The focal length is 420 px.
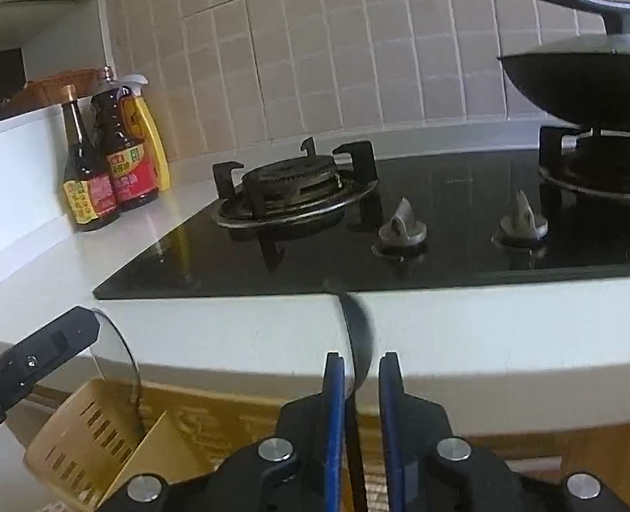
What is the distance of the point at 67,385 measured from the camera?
33.2 centimetres

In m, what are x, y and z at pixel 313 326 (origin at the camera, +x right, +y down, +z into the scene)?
(-0.001, 0.046, 0.272)

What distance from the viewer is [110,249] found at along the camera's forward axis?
55.4 cm

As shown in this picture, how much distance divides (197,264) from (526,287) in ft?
0.991

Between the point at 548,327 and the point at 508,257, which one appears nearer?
the point at 548,327

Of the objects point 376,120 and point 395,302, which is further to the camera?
point 376,120

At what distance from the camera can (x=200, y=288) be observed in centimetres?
35.9

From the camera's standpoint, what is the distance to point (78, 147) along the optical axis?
66.1 centimetres

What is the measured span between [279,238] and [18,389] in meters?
0.312

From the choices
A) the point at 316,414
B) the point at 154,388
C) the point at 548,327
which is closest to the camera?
the point at 316,414

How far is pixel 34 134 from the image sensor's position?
63.8 cm

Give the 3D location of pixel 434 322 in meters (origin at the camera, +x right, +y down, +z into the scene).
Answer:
(0.072, 0.041, 0.246)

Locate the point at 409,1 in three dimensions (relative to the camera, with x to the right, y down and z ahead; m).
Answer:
(0.153, -0.447, 0.623)

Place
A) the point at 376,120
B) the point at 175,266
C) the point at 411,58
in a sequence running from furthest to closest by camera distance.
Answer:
the point at 376,120
the point at 411,58
the point at 175,266

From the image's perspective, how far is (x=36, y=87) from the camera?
675mm

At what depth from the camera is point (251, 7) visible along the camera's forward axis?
70.3cm

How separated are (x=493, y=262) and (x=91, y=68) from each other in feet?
3.141

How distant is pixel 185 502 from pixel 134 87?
893 mm

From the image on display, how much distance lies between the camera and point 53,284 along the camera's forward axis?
474mm

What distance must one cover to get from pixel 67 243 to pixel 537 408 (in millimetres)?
748

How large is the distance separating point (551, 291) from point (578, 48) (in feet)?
0.812

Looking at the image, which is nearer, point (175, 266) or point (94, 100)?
point (175, 266)

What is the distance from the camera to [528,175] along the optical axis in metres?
0.462
